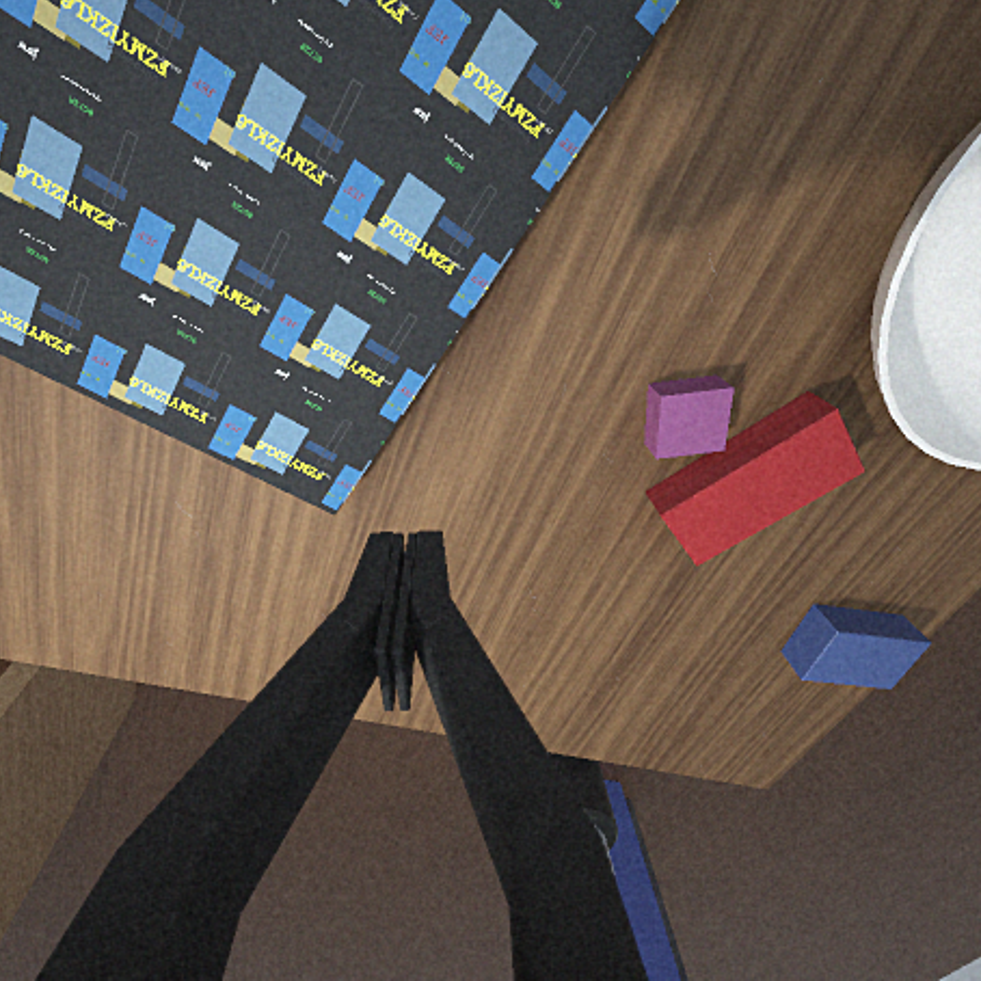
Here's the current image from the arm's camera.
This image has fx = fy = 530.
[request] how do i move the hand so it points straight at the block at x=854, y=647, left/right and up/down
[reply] Depth aside, aligning with the block at x=854, y=647 needs a move of 0.239m to the right and 0.168m down.
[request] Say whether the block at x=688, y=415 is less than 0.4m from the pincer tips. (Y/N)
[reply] Y
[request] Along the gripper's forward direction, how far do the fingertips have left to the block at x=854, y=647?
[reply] Along where the gripper points, the separation between its tips and the block at x=854, y=647 is 0.122m.
